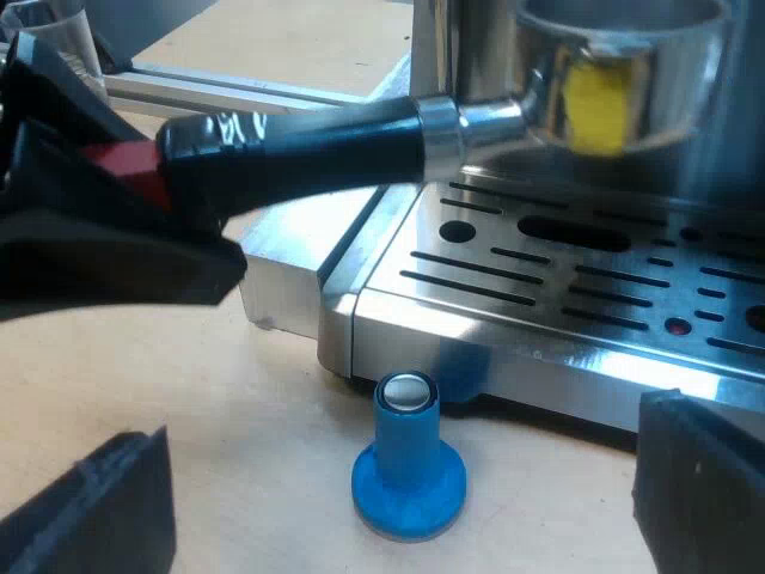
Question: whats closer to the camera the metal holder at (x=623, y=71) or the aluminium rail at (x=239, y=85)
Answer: The metal holder.

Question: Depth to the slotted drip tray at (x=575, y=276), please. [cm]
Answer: 34.6 cm.

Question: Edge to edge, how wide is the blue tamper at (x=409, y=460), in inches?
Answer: 1.8 in.

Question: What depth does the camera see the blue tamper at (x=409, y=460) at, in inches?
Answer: 11.5 in.

